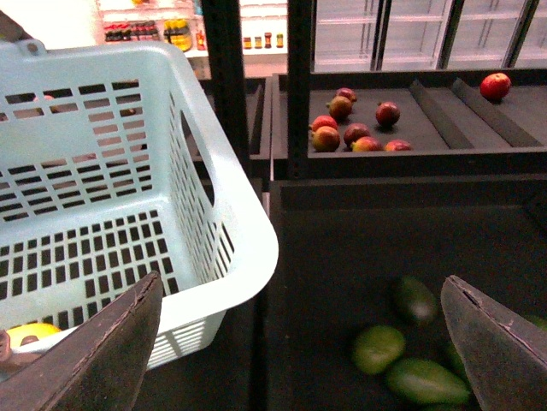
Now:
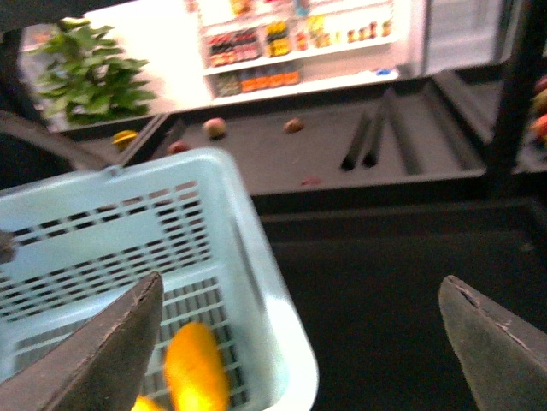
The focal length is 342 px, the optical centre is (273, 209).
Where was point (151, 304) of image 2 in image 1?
on the gripper
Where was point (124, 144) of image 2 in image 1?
hidden
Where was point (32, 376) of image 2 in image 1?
on the gripper
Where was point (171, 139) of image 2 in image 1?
hidden
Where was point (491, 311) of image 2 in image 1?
on the gripper
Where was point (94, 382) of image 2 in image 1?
on the gripper
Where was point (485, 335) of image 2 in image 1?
on the gripper
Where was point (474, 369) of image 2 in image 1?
on the gripper
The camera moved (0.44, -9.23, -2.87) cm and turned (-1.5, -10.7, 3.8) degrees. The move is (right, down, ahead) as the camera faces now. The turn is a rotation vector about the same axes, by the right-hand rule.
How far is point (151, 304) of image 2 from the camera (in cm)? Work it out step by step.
In image 1: it moves with the camera, so can't triangulate
Estimated depth ≈ 8.8 cm
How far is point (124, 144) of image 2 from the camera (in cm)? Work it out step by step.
In image 1: hidden, so can't triangulate
Estimated depth ≈ 144.8 cm
